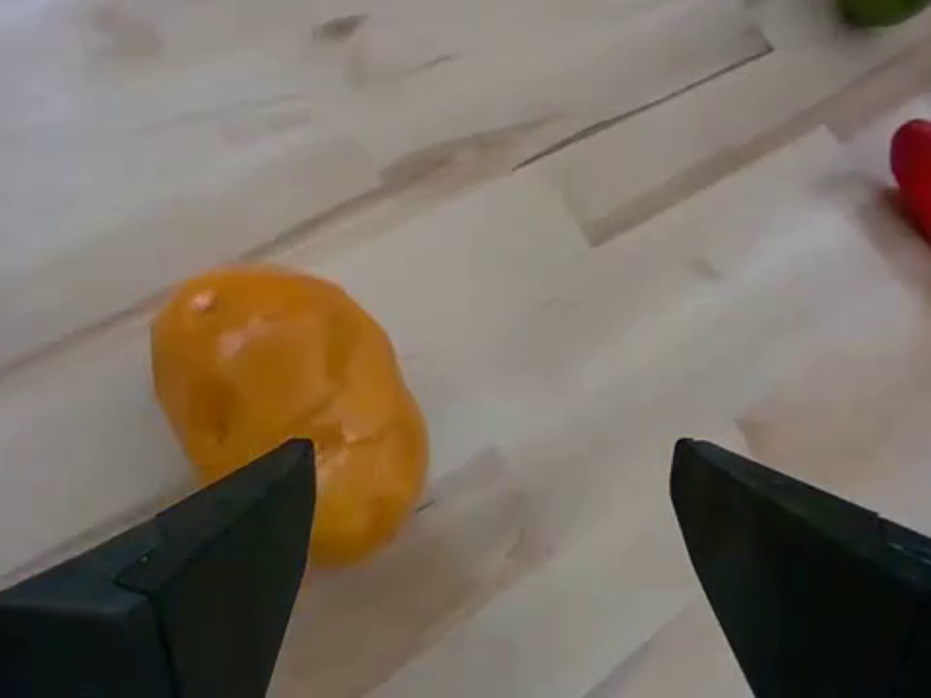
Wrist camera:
Q: Which way, left or right, is the wrong direction to pan the camera to centre the orange pepper at pixel [272, 355]?
[A] right [B] left
A: A
Q: If a grasp were aimed at the exact centre of this view, on which side of the gripper would the orange pepper at pixel [272, 355] be, left or right?
[A] left [B] right
A: A
